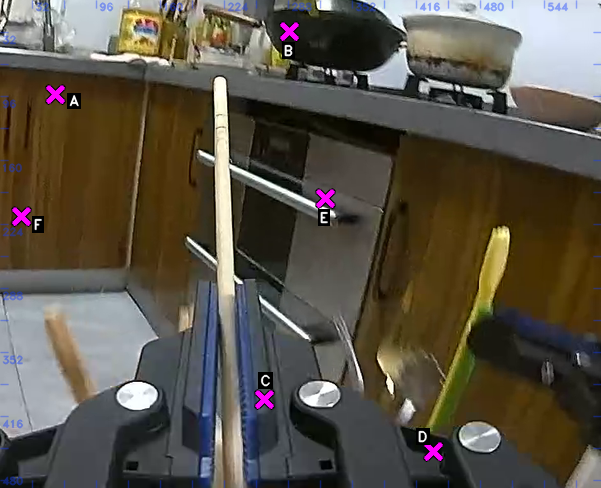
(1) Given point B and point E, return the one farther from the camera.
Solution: point B
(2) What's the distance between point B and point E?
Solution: ~529 mm
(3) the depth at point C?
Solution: ~85 mm
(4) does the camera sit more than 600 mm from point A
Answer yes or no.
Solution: yes
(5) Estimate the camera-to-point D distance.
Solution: ~81 mm
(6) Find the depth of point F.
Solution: ~1407 mm
